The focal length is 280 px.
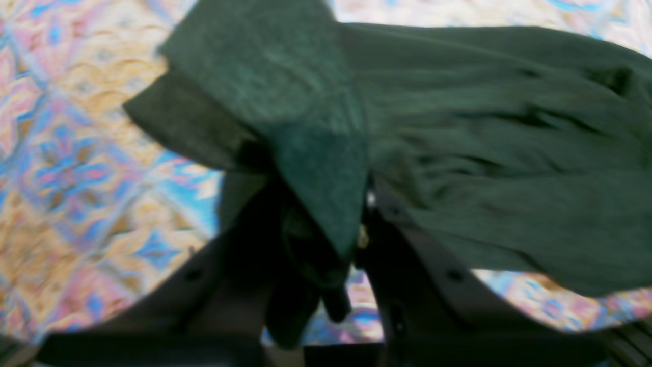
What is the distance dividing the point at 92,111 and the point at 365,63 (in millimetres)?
211

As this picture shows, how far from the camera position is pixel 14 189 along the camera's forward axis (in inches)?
9.04

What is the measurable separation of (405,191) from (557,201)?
0.315ft

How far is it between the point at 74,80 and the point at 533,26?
1.086 feet

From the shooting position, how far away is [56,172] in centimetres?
22.3

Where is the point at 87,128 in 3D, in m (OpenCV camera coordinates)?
(-0.190, -0.045, 0.214)

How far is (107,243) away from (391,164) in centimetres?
23.9

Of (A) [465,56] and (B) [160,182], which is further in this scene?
(B) [160,182]

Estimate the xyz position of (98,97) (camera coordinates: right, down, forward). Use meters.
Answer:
(-0.178, -0.068, 0.209)

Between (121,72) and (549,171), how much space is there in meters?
0.306

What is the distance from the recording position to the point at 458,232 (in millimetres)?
179

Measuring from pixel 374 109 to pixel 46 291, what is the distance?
325 millimetres

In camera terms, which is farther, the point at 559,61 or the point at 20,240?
the point at 20,240

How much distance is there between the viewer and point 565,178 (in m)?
0.173

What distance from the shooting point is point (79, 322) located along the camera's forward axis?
0.245 meters

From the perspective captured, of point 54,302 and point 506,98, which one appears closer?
point 506,98

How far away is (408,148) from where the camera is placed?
0.172m

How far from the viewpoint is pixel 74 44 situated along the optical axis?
204 mm

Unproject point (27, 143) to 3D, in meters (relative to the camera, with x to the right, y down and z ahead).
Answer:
(-0.248, -0.035, 0.221)

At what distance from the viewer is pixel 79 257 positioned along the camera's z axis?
23.3cm

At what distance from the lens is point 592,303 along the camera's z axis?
0.641 feet
